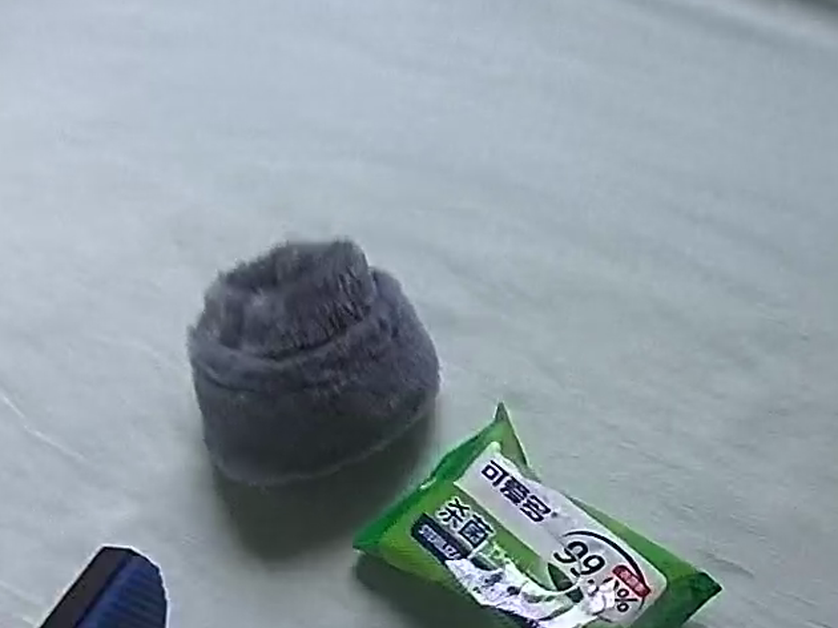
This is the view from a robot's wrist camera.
(1) Which way should the green wipes pack slide to reach the farther side edge of the photo, left or right?
Solution: left
(2) Wiping the photo from its left edge toward its right edge, which gets reached sooner, the grey fleece sock near (313,362) or the green wipes pack?
Solution: the grey fleece sock
(3) Suppose the image is a map with north at the bottom. Is the grey fleece sock near (313,362) north of the green wipes pack?
Solution: no
